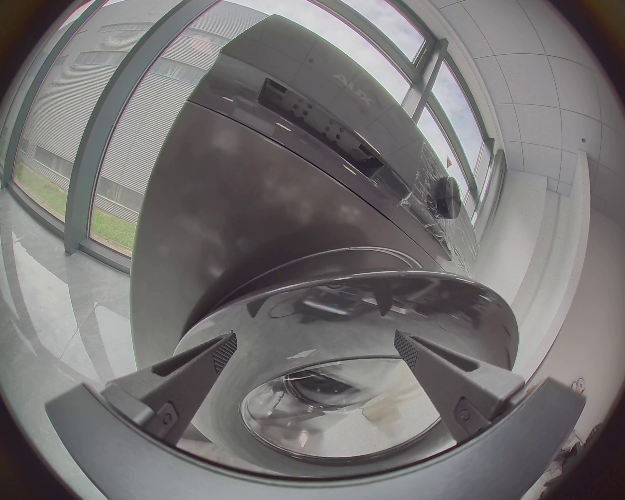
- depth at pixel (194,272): 12.6 cm
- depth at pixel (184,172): 9.7 cm
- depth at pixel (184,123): 8.4 cm
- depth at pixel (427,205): 17.7 cm
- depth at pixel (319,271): 17.2 cm
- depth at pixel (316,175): 13.1 cm
